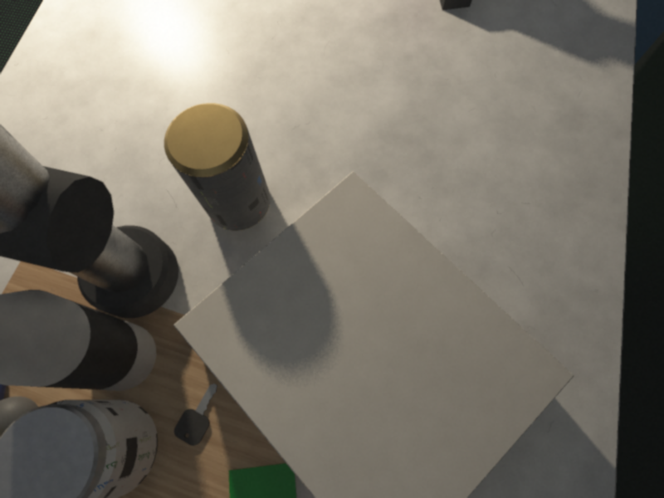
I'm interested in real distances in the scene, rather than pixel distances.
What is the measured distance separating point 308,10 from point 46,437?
0.505 meters

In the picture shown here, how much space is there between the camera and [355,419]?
33.3 cm

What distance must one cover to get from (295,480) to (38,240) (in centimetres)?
26.7

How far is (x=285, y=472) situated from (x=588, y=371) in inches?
10.99

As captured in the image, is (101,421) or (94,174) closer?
(101,421)

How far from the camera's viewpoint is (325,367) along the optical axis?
346 mm

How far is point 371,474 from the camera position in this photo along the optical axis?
0.321m

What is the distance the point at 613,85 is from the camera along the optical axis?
0.499m

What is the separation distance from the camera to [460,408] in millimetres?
334

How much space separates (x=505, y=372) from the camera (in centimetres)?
34.2

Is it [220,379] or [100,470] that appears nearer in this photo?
[100,470]

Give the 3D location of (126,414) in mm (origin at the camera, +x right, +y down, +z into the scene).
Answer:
(-161, 130, 353)

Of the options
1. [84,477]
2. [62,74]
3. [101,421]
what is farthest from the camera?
[62,74]

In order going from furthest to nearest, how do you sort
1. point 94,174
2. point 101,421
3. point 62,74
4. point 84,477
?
point 62,74
point 94,174
point 101,421
point 84,477

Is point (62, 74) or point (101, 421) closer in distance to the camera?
point (101, 421)

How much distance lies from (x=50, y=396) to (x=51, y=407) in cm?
12.1

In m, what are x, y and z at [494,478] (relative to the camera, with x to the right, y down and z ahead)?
(0.135, 0.192, 0.376)

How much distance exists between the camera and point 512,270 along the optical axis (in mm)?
433

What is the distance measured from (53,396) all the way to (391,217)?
34.0 centimetres

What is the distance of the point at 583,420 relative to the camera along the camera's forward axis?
0.389 m

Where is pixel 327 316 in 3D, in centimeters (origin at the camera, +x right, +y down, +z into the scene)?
(-0.4, 5.4, 35.8)

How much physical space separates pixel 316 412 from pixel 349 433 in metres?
0.028

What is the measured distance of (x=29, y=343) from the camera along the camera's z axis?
0.260 metres
